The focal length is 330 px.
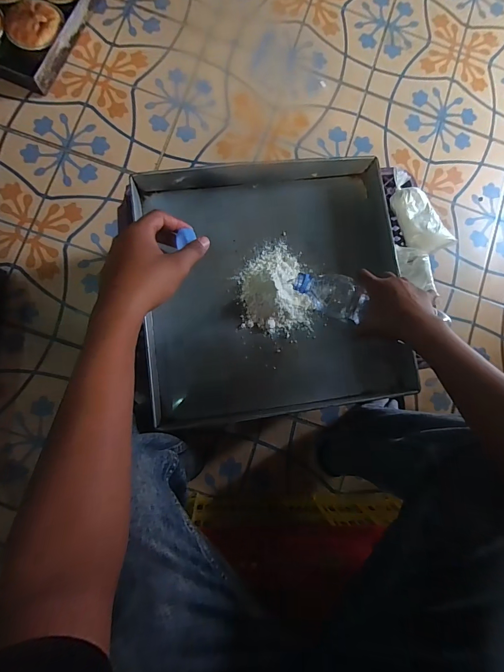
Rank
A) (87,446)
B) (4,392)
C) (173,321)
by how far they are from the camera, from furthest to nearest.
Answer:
(4,392), (173,321), (87,446)

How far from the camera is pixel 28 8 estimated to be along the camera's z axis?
35.27 inches

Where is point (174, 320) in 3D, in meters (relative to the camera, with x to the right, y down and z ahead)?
(-0.141, -0.029, 0.608)

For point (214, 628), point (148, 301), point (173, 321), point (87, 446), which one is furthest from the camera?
point (173, 321)

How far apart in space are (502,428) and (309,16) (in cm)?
130.0

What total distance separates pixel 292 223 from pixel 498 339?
73.7 cm

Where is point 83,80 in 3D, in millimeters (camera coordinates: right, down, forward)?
(-480, -731, 950)

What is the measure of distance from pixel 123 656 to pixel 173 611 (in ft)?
0.178

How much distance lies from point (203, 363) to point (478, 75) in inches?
51.54

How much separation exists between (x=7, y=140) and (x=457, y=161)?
1312 millimetres

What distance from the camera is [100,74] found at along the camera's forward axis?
96.1 cm

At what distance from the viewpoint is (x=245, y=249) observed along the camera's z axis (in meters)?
0.643

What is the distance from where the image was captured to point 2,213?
0.885m

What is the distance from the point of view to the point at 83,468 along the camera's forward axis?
28.1 centimetres

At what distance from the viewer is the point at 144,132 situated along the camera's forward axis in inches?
37.60

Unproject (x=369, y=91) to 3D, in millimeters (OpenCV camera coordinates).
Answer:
(366, -763, 1036)

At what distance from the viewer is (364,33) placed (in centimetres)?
106.2

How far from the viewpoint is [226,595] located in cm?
41.6

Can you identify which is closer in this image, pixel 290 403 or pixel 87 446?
pixel 87 446

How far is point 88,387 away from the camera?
11.49 inches

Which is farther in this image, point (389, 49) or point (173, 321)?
point (389, 49)

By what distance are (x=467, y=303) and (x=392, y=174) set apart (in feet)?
1.690

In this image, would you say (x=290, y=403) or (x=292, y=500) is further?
(x=292, y=500)
